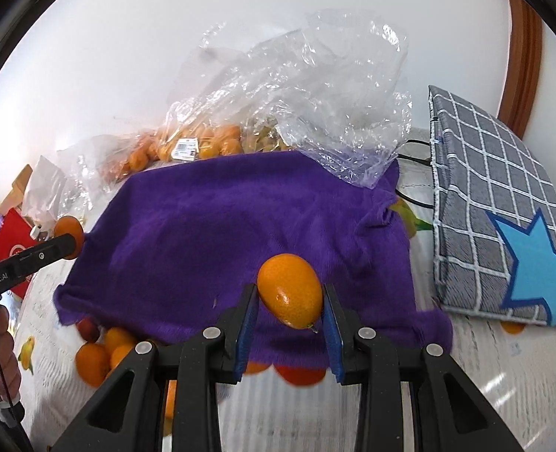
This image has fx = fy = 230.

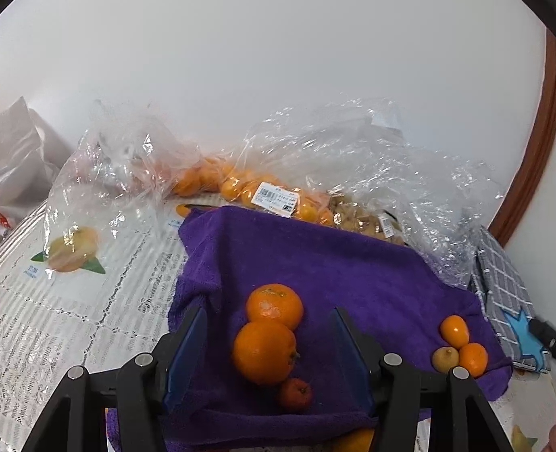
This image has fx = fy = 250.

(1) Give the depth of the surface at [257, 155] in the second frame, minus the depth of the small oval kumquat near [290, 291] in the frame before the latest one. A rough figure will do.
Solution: 259 mm
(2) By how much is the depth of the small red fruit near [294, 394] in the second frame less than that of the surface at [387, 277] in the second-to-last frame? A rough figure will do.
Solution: 27 mm
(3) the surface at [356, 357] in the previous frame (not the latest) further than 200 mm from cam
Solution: No
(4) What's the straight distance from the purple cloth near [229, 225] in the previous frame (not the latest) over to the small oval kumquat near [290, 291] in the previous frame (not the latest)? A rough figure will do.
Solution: About 147 mm
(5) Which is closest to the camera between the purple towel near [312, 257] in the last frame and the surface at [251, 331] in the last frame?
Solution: The surface at [251, 331] in the last frame
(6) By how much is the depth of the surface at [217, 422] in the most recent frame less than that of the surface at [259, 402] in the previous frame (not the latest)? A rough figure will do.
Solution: 38 mm
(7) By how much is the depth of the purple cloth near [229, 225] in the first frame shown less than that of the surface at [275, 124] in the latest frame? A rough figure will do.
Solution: 136 mm
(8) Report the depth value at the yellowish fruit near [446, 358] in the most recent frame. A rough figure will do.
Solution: About 168 mm
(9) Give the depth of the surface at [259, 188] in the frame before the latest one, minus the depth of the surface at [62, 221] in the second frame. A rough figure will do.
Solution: 98 mm
